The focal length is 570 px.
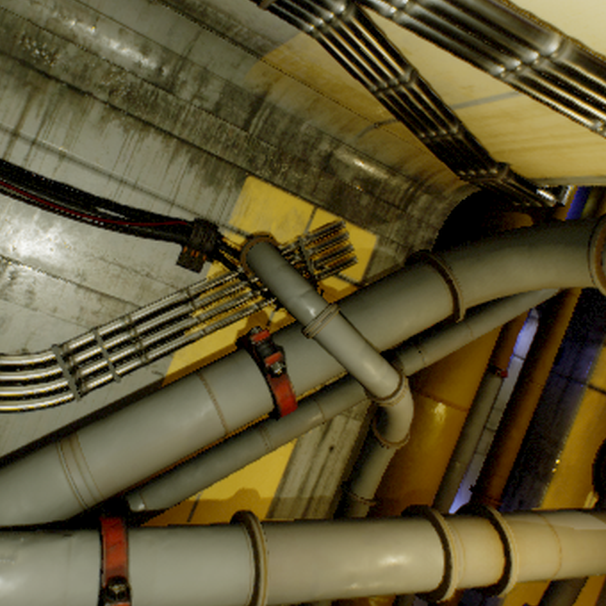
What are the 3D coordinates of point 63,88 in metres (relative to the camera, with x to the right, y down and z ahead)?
(-1.69, -1.52, 3.74)

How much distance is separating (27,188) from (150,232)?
2.98ft

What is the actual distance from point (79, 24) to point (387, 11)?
2344mm

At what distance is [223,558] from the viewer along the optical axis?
11.8 ft

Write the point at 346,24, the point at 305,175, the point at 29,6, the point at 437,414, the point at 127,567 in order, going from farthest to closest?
the point at 437,414
the point at 305,175
the point at 29,6
the point at 127,567
the point at 346,24

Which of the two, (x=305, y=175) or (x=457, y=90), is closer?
(x=457, y=90)

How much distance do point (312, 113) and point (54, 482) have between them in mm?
3197

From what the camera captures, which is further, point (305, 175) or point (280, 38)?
point (305, 175)

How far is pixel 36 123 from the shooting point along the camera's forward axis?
3.71 m

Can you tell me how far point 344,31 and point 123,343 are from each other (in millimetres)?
2640

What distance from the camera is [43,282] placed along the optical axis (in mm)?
3915

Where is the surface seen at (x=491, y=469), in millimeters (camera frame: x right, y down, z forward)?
(1854, 1657, 6198)

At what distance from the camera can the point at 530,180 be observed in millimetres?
4424

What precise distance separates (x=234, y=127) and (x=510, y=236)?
2293 mm

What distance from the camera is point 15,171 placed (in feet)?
11.9

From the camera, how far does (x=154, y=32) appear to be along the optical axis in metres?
3.80

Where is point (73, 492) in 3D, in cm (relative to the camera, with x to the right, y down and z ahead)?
(-146, 119, 355)

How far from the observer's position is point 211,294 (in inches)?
173

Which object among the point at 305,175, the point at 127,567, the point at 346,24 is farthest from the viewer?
the point at 305,175

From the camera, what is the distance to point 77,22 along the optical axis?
3671 millimetres

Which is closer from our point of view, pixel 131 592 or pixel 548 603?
pixel 131 592

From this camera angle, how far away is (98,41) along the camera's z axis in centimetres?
376

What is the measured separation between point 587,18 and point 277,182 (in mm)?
2582
